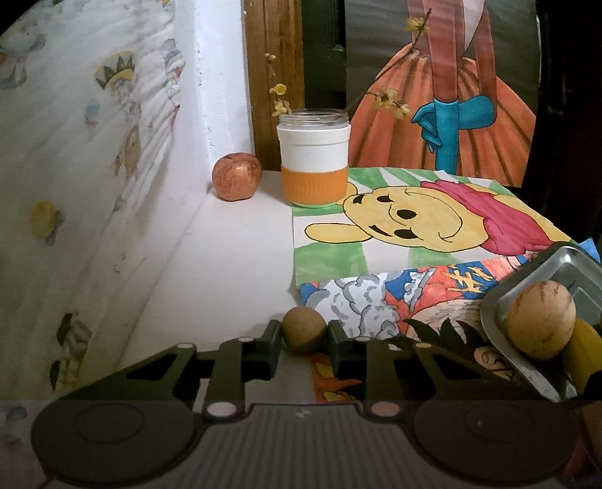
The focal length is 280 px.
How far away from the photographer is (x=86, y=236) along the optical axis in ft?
0.331

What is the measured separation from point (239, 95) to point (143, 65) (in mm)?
234

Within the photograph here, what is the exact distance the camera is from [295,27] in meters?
0.277

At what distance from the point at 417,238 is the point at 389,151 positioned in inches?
16.75

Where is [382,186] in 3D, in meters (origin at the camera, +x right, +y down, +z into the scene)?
(0.107, -0.101, 0.360)

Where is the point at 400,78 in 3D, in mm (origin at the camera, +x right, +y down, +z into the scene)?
(215, -406, 497)

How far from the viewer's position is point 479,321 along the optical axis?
0.553 feet

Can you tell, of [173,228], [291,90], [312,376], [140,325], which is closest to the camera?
[312,376]

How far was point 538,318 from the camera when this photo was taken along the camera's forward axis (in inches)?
4.64

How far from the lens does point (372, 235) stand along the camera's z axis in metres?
0.268

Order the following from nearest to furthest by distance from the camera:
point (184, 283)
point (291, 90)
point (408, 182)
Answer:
point (184, 283) → point (291, 90) → point (408, 182)

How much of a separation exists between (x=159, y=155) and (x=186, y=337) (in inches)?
5.24

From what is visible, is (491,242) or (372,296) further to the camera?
(491,242)

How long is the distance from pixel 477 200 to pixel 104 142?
42.1cm

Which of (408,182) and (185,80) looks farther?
(408,182)

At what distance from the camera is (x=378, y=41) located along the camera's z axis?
1.461 ft

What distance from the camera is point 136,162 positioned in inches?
5.53

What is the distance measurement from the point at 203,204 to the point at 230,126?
0.126m

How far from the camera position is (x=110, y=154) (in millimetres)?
109

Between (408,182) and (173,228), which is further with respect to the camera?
(408,182)

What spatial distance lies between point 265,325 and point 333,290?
0.054 metres

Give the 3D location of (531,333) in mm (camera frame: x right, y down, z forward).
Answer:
(136, 43, 120)

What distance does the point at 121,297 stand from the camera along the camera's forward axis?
165 millimetres
